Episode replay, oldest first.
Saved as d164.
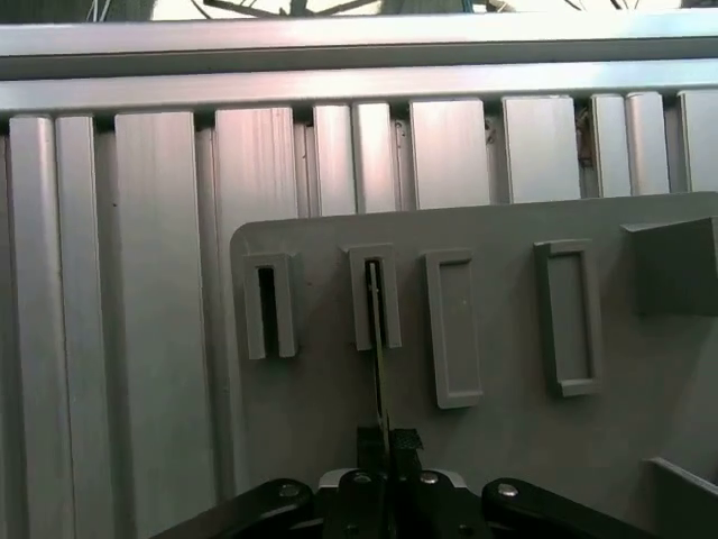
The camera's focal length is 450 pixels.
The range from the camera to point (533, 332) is 17.3 cm.
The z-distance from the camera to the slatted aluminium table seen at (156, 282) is 17.6 cm.
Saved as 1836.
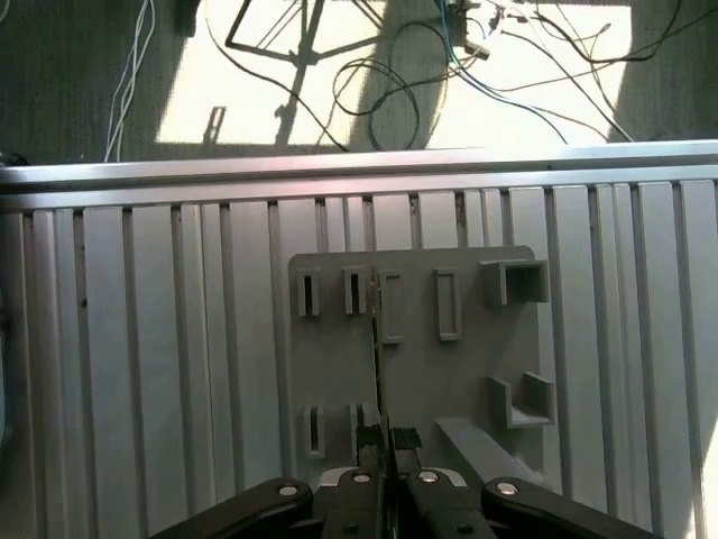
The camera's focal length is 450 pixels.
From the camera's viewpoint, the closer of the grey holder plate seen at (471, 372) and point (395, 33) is the grey holder plate seen at (471, 372).
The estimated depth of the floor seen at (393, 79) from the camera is 122.6 cm.
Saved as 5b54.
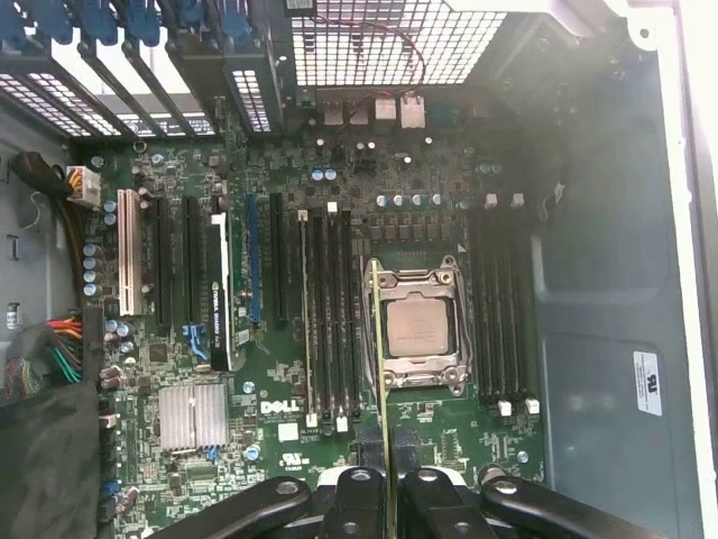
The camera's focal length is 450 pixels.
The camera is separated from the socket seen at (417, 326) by 31.7 cm.
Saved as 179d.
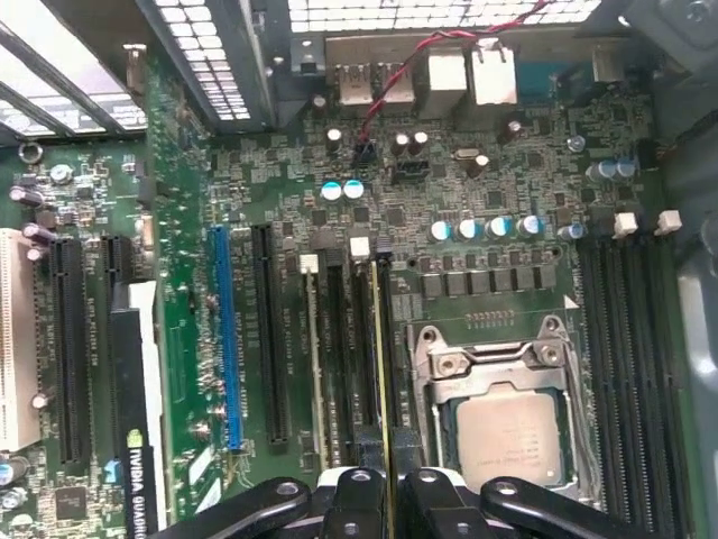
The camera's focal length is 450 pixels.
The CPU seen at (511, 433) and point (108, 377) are 17.1 cm apart.
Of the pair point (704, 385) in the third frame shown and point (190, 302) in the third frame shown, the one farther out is point (190, 302) in the third frame shown.
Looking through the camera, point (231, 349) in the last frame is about 18.4 cm away.
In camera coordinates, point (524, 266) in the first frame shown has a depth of 17.3 cm.
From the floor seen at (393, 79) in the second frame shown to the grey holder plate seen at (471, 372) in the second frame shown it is 106.0 cm.
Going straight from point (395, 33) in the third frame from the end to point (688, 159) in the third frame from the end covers 102.1 cm.
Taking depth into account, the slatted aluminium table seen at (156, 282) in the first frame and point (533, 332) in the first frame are 15.0 cm apart.
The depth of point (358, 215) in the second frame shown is 37.6 cm.
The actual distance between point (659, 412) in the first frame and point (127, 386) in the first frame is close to 21.3 cm.
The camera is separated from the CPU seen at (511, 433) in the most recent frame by 18.8 cm.
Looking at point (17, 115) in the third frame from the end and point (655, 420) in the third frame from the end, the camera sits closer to point (655, 420) in the third frame from the end.
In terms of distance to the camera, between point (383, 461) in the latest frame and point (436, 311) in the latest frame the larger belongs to point (436, 311) in the latest frame.
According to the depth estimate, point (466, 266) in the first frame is 17.0 cm from the camera.
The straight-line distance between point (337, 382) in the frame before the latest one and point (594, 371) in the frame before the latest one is 16.6 cm.
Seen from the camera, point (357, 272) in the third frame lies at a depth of 32.3 cm.
